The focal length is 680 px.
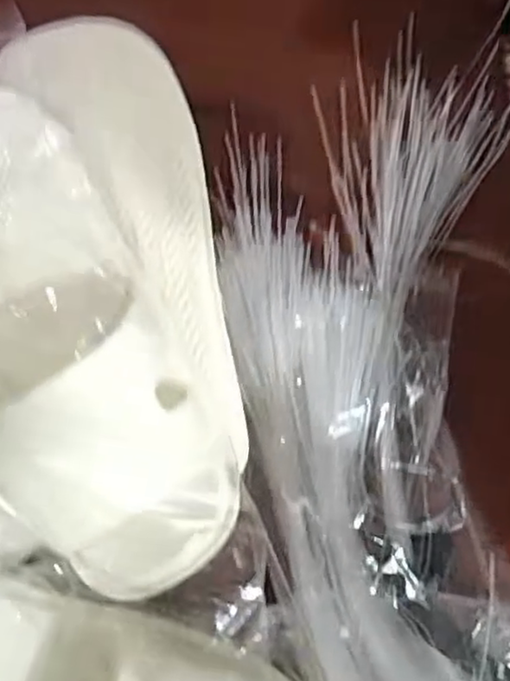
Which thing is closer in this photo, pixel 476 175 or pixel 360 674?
pixel 360 674

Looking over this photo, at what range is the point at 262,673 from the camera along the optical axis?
1.238 ft

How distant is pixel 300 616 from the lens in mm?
376

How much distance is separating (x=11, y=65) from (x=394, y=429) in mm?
288

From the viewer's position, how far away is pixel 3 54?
1.180 feet

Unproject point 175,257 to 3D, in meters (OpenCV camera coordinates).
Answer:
(-0.045, -0.046, 0.379)

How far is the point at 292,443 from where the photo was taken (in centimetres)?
38.2

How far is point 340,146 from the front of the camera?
0.427 m

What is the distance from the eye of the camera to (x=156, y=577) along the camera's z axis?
0.373m

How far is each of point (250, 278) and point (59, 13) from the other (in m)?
0.230

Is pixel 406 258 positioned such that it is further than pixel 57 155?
Yes

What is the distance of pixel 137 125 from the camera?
36.6cm

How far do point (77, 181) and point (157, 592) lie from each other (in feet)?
0.753

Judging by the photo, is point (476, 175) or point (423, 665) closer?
point (423, 665)

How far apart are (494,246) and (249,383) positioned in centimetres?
17.1

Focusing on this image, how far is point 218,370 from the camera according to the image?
1.244ft

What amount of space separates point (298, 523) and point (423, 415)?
9.4 cm

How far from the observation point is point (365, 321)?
0.402m

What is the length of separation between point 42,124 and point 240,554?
0.255 metres

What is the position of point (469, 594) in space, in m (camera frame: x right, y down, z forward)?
(0.118, 0.140, 0.382)

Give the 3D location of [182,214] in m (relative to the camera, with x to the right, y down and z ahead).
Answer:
(-0.041, -0.071, 0.382)
